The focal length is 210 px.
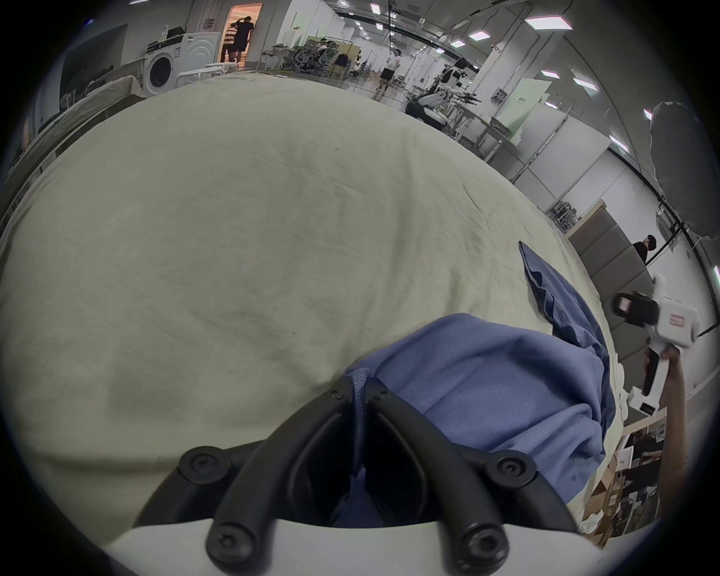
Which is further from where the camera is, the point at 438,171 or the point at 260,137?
the point at 438,171

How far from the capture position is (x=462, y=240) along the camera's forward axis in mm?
196

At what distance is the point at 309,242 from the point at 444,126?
4203mm

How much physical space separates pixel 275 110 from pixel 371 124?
0.182 m

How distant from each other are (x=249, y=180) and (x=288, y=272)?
9.4 centimetres

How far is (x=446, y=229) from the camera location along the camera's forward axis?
19.4 cm

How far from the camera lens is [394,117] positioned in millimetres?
473

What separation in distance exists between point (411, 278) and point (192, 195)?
167 mm

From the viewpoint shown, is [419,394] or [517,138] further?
[517,138]

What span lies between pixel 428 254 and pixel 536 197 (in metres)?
3.312

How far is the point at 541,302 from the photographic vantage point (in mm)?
212

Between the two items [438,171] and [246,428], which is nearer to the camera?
[246,428]

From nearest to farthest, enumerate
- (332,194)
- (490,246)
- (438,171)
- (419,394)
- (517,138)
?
(419,394)
(332,194)
(490,246)
(438,171)
(517,138)

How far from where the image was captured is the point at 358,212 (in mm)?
156

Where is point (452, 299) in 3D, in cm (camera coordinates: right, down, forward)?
(6.7, 0.7, 14.6)

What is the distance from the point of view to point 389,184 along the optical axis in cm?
20.0

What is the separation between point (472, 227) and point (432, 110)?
4.138 meters

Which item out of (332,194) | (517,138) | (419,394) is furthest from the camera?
(517,138)

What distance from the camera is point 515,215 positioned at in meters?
0.384

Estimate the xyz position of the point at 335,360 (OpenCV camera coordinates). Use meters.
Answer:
(-0.012, 0.033, 0.095)

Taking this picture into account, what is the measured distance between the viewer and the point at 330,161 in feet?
0.618

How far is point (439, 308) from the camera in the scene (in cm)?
13.8

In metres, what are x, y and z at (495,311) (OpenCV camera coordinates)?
(0.120, 0.020, 0.165)
